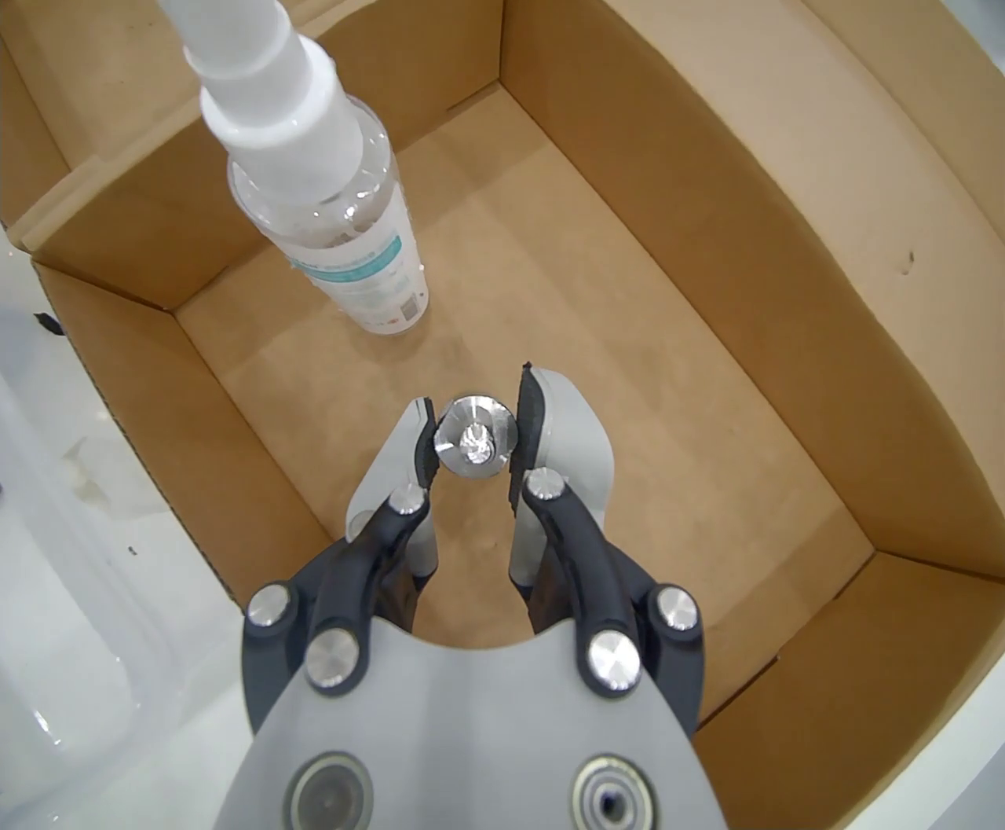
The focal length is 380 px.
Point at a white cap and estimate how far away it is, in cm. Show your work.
Location: (295, 131)
Opposite edges: (203, 116), (332, 60)
Size in pixels = √((332 − 203)² + (116 − 60)²) = 141 px
Physical size ≈ 2.6 cm
Depth = focal length × physical size ÷ size in pixels = 380 × 2.6 ÷ 141 = 7.0 cm
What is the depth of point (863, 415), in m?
0.14
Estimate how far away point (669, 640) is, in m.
0.06
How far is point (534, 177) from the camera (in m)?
0.18
